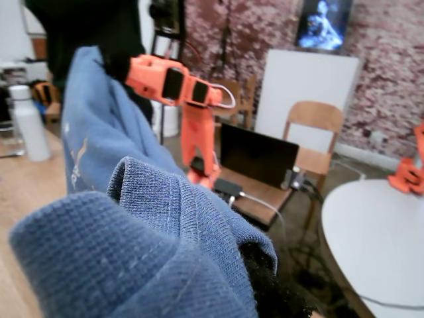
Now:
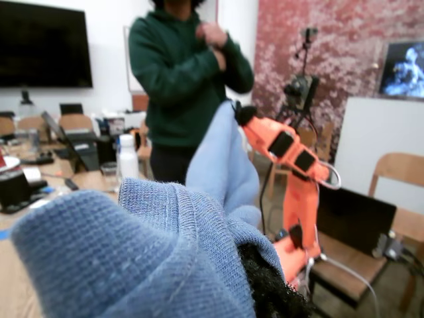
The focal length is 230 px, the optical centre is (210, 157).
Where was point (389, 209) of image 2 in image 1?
[293, 148]
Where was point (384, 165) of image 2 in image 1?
[295, 112]
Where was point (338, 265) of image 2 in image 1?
[254, 200]
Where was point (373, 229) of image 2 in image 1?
[280, 166]
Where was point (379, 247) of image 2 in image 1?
[285, 180]
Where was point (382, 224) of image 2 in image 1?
[288, 161]
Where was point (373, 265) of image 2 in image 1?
[281, 196]
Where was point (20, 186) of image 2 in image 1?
out of view
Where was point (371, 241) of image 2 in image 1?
[280, 176]
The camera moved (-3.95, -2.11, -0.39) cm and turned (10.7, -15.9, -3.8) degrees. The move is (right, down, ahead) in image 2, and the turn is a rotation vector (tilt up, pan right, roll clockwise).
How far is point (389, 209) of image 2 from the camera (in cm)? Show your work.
In image 1: (293, 148)
Lens distortion: small
Corrected for the turn = (293, 148) rotated by (-10.7, 15.9, 3.8) degrees = (376, 202)
Disparity in x = 376 − 389 = -13 px
Pixels from centre = 376 − 210 = 166 px
Depth = (focal length × move right − pixels from centre × move ahead) / disparity = (230 × (-3.95) − 166 × (-0.39)) / (-13) = (-908.5 − (-64.74)) / (-13) = -843.76 / (-13) = 64.9 cm
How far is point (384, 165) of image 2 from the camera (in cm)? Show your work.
In image 1: (295, 112)
Lens distortion: small
Corrected for the turn = (295, 112) rotated by (-10.7, 15.9, 3.8) degrees = (378, 161)
Disparity in x = 378 − 384 = -6 px, too small to triangulate
Estimated depth ≈ 128.3 cm
